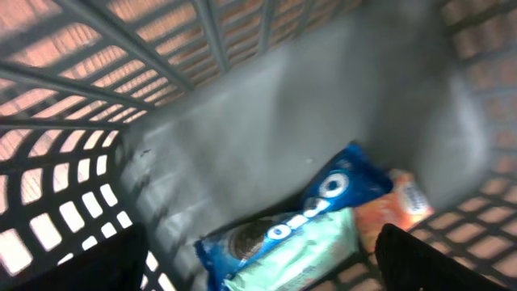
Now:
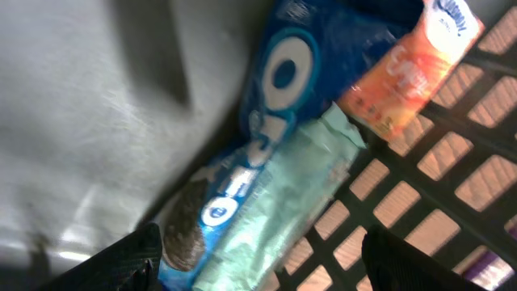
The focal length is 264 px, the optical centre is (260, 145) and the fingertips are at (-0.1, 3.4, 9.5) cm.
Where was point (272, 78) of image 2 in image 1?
[326, 185]
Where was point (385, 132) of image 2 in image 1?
[368, 245]
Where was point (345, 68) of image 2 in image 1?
[358, 194]
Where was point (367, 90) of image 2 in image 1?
[364, 213]
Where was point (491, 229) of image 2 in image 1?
out of view
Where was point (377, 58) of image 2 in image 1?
[371, 198]
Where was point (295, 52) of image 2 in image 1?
[339, 180]
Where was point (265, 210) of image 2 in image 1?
[296, 247]
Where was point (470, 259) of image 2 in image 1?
out of view
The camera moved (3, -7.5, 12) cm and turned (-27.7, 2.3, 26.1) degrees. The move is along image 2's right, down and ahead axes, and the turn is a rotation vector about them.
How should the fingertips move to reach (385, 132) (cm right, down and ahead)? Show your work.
In image 1: (368, 245)
Lens distortion: small
Corrected for the turn = (368, 245) rotated by (27.7, -2.3, -26.1) degrees = (358, 64)
Disparity in y = 64 - 132 = -68 px
Pixels from centre = 64 - 145 = -81 px
Depth = (focal length * move down - pixels from centre * move ahead) / disparity = (264 * (-7.5) - (-81) * 12) / (-68) = (-1980 - (-972)) / (-68) = -1008 / (-68) = 14.8 cm
Right of the camera = (x - centre x) * depth / focal length = (385 - 260) * 14.8 / 264 = 7.0 cm
Down from the camera = (y - centre y) * depth / focal length = (132 - 145) * 14.8 / 264 = -0.7 cm
From the fingertips = (right, down, depth) - fingertips = (7.0, -0.7, 14.8) - (-0.1, 3.4, 9.5) = (7.1, -4.1, 5.3) cm
Between the fingers? no
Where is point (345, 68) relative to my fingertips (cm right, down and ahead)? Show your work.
In image 1: (358, 194)
Lens distortion: small
Corrected for the turn = (358, 194) rotated by (27.7, -2.3, -26.1) degrees = (335, 18)
Disparity in y = 18 - 68 = -50 px
Pixels from centre = 18 - 145 = -127 px
Depth = (focal length * move down - pixels from centre * move ahead) / disparity = (264 * (-7.5) - (-127) * 12) / (-50) = (-1980 - (-1524)) / (-50) = -456 / (-50) = 9.1 cm
Right of the camera = (x - centre x) * depth / focal length = (345 - 260) * 9.1 / 264 = 2.9 cm
Down from the camera = (y - centre y) * depth / focal length = (68 - 145) * 9.1 / 264 = -2.7 cm
From the fingertips = (right, down, depth) - fingertips = (2.9, -2.7, 9.1) - (-0.1, 3.4, 9.5) = (3.0, -6.1, -0.4) cm
Between the fingers? no
